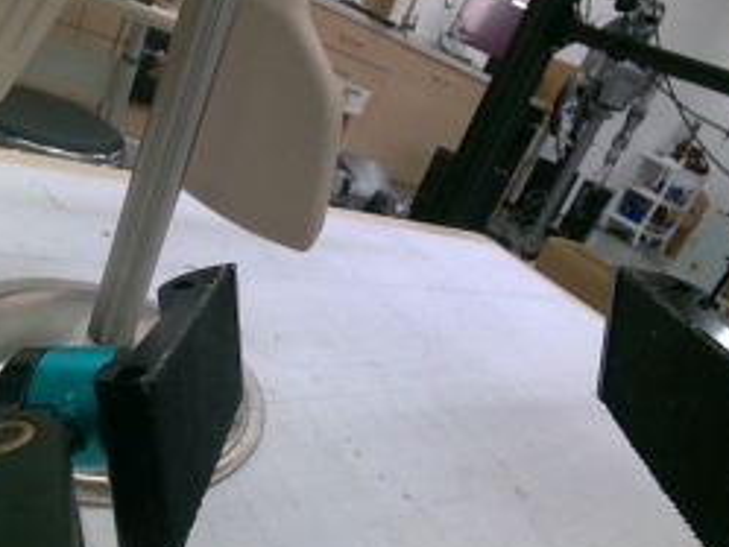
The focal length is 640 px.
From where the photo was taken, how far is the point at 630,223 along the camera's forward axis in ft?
16.90

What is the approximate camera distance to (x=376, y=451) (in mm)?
307

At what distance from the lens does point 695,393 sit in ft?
0.27

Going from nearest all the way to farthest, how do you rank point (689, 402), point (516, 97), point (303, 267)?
point (689, 402)
point (303, 267)
point (516, 97)

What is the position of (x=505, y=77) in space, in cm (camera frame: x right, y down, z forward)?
(32.9, -45.9, 149.3)

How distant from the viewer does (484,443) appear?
1.166 feet

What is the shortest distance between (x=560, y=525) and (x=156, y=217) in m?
0.24

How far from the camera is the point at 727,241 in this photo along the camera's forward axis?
15.495 feet

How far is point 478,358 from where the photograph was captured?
0.46 m

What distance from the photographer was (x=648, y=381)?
0.09m

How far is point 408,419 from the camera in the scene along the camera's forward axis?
1.133 ft

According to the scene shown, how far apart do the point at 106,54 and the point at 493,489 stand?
198.6cm

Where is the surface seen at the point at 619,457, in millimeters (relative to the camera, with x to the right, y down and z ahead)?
(166, 121, 412)

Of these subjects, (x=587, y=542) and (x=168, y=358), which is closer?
(x=168, y=358)

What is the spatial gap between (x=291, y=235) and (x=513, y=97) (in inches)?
52.91

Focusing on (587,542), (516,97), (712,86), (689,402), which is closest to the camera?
(689,402)

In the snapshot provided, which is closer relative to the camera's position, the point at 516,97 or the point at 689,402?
the point at 689,402

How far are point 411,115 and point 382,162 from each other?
0.961 ft

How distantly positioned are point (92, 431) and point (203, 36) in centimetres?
18.3

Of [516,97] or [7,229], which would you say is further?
[516,97]

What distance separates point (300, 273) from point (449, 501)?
218mm

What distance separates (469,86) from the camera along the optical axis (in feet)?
11.57

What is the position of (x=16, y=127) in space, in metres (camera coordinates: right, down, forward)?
(-0.598, -0.252, 1.088)
